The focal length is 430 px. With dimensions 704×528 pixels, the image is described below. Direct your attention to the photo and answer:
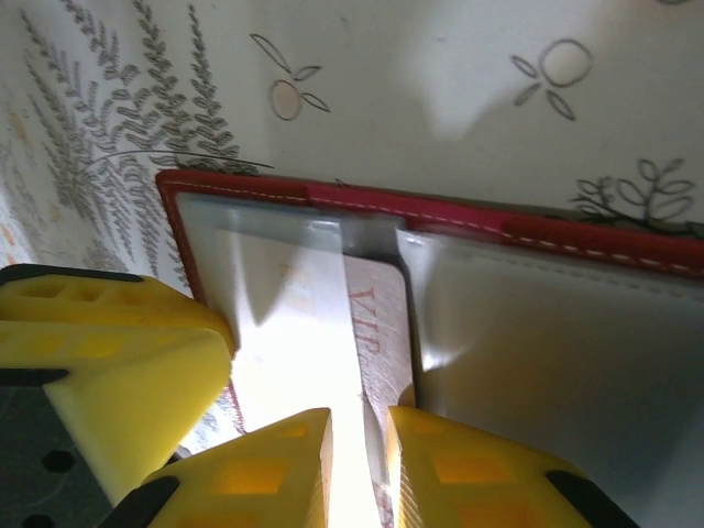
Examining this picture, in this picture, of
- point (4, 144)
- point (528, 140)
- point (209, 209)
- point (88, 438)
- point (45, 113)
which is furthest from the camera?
point (4, 144)

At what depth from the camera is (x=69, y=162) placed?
17.5cm

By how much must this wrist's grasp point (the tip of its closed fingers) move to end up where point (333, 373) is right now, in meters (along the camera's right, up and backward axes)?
(-0.006, 0.009, -0.010)

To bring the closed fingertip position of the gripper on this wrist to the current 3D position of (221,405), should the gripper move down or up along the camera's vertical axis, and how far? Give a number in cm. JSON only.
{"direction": "down", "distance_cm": 2.7}

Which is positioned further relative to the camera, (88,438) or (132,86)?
(132,86)

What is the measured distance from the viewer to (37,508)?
90 mm

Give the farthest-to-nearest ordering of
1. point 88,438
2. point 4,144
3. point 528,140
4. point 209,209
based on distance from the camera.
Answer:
1. point 4,144
2. point 209,209
3. point 88,438
4. point 528,140

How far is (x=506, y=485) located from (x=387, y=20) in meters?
0.071

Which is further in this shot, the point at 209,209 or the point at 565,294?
the point at 209,209

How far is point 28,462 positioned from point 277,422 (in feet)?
0.174

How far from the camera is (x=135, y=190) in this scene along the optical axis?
147 millimetres

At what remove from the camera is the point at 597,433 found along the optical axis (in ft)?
0.221

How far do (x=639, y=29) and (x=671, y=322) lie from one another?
3.5 centimetres

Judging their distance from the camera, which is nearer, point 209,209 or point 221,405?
point 209,209

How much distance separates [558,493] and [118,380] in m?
0.085

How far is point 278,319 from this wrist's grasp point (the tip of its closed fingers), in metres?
0.033

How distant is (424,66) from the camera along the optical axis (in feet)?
0.213

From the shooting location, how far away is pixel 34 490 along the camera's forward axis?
3.49 inches

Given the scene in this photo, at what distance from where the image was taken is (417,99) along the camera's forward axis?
6.8cm

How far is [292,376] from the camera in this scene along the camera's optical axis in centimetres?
11.7

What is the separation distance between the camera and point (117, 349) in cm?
9.8

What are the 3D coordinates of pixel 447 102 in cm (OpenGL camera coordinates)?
(1.4, 2.5, -6.5)

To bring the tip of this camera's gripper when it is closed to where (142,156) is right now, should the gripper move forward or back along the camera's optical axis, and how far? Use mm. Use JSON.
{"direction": "forward", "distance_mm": 40}

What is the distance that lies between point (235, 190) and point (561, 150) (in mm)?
75

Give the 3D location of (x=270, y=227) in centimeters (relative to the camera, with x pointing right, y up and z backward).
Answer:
(-1.9, 0.8, -9.7)

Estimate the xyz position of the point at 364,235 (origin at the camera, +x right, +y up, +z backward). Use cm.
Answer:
(0.2, 0.5, -8.0)

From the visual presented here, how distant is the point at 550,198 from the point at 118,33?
11.6cm
